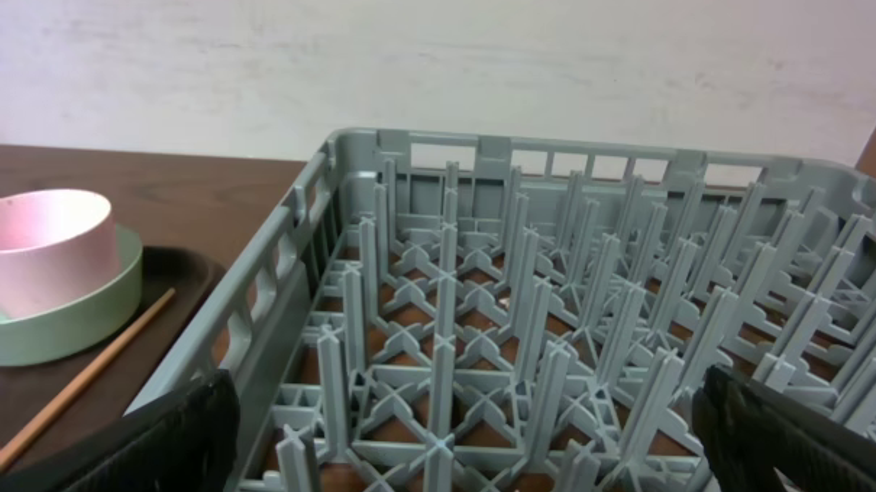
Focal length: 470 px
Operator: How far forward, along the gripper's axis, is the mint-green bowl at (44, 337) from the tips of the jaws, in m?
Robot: Approximately 0.154 metres.
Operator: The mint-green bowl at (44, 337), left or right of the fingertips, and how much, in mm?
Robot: Looks like 249 millimetres to the left.
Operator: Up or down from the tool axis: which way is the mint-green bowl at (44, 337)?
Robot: Go down.
